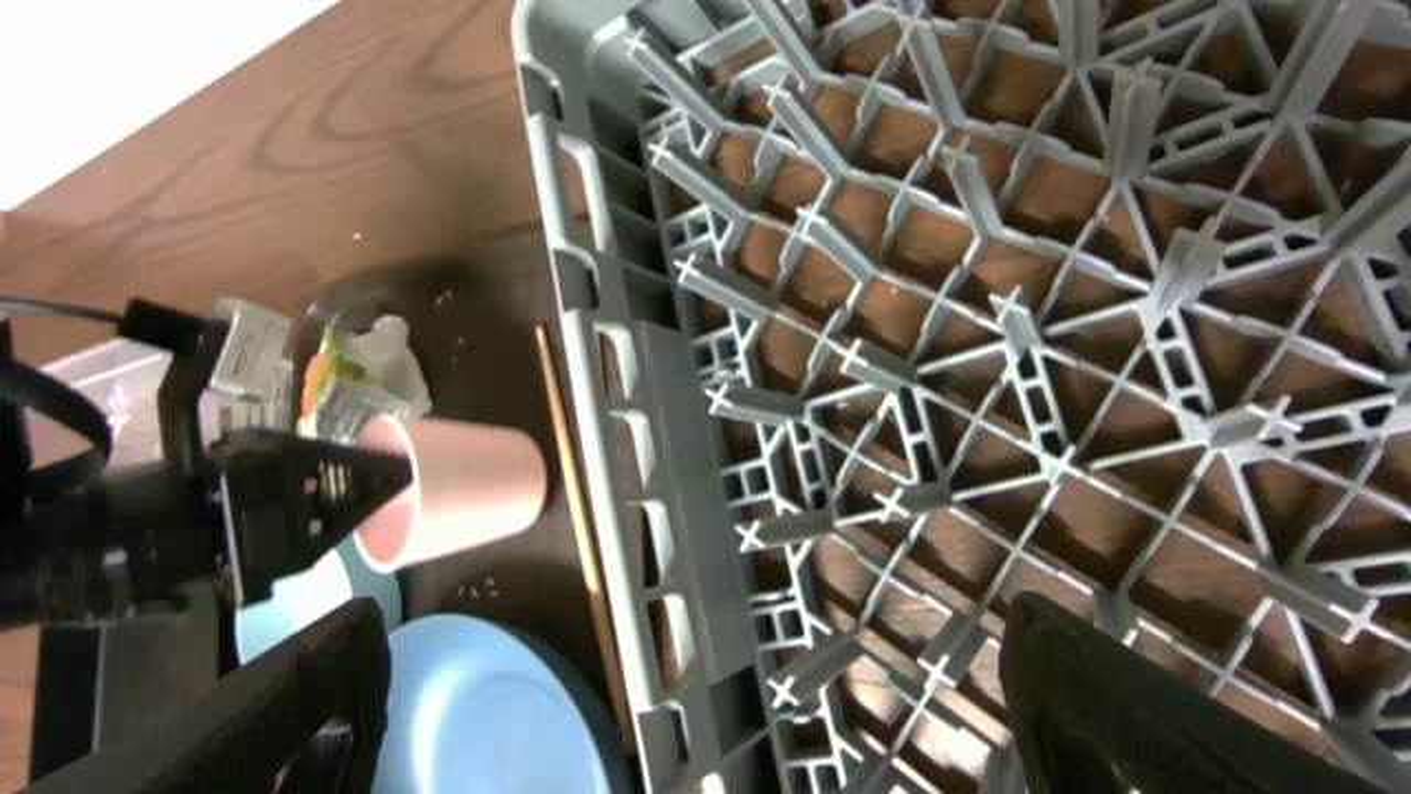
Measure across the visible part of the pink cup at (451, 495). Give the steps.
True size ≈ 6.8 cm
Edges: (448, 553), (455, 421)
Size in pixels = sqrt((455 - 448)^2 + (553 - 421)^2) = 132 px
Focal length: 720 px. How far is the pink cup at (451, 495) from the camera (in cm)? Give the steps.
Distance from the camera = focal length * true size / size in pixels = 720 * 6.8 / 132 = 37.1 cm
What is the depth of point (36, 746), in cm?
60.2
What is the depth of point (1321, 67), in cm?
22.3
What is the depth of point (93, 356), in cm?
52.8
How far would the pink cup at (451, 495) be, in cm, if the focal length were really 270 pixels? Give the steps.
Distance from the camera = focal length * true size / size in pixels = 270 * 6.8 / 132 = 13.9 cm
